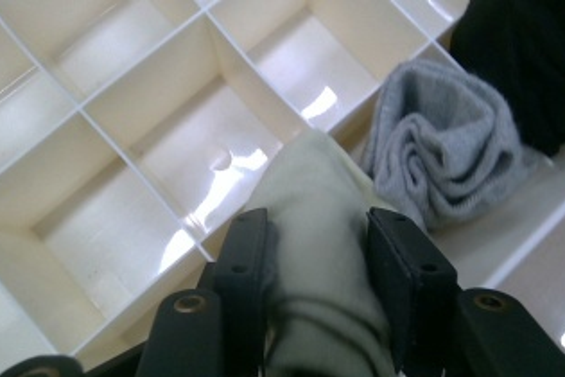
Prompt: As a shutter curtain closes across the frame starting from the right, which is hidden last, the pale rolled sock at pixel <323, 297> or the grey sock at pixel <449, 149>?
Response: the pale rolled sock

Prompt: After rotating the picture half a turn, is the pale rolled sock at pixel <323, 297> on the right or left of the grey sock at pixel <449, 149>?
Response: right

